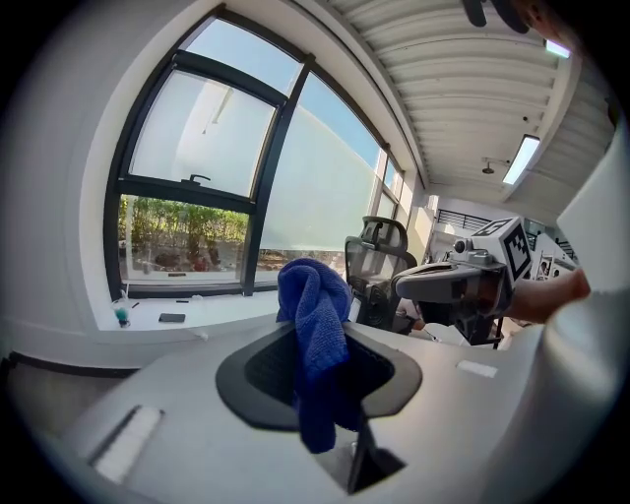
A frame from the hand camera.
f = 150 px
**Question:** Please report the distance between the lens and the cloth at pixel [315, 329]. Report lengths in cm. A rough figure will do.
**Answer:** 8 cm

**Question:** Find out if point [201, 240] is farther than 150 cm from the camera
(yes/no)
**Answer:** No

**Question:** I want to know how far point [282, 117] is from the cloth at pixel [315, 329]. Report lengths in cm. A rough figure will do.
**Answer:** 130 cm

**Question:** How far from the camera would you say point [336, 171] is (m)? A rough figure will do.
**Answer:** 1.47 m

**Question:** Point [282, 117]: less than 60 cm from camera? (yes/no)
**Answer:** No

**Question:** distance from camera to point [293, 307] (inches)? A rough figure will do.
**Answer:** 4 in

